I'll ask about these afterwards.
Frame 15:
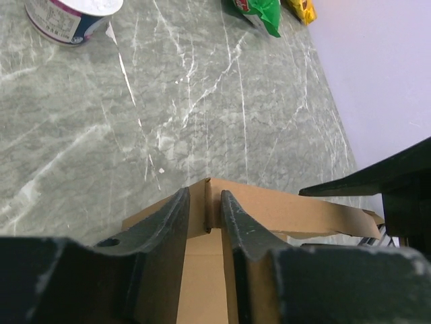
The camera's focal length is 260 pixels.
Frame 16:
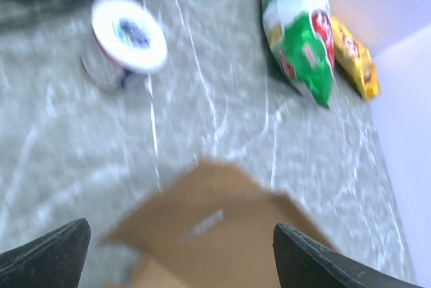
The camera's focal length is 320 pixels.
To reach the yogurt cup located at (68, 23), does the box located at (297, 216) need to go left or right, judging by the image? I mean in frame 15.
left
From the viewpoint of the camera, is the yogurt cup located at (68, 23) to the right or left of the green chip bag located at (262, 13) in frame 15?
left
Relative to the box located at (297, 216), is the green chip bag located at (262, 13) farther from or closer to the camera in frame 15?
farther
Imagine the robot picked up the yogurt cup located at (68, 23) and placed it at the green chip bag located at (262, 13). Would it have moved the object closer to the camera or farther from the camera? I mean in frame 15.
farther
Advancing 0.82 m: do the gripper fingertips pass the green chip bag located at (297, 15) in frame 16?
yep
